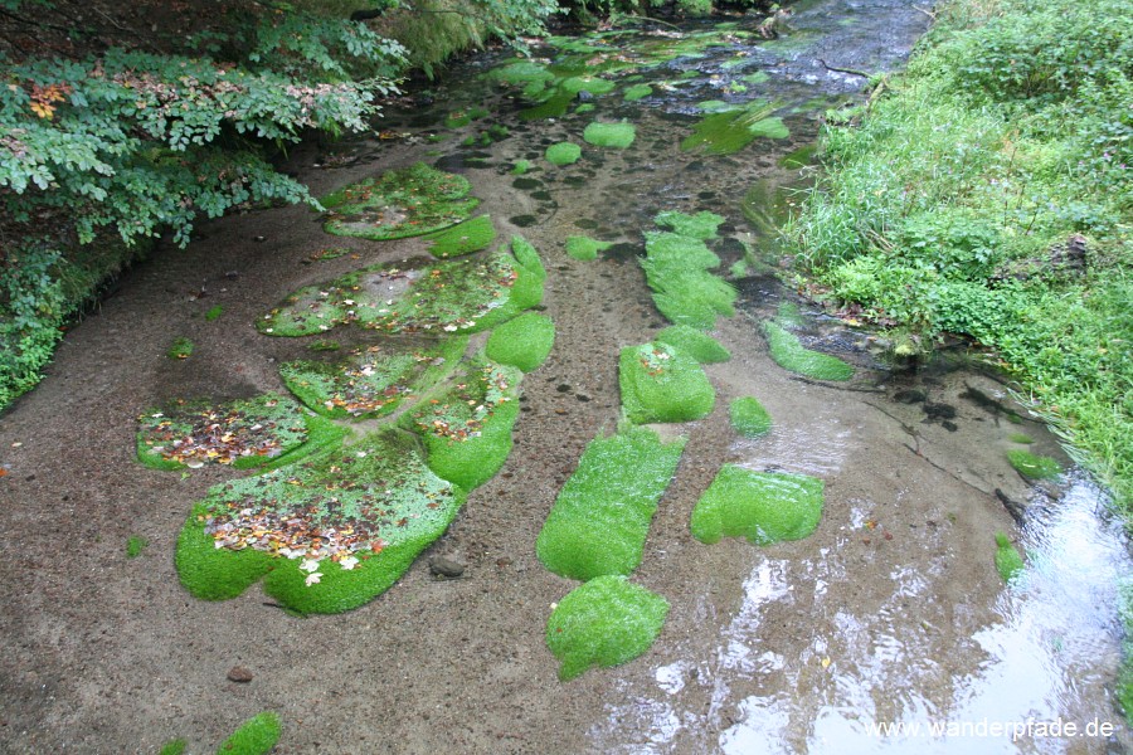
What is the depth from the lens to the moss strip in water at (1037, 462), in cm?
450.0
